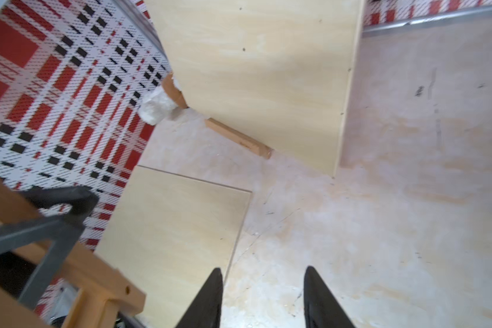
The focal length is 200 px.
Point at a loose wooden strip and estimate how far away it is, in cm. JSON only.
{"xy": [238, 139], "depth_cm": 42.6}
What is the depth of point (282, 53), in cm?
25.0
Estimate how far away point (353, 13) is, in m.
0.177
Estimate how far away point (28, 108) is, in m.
0.485
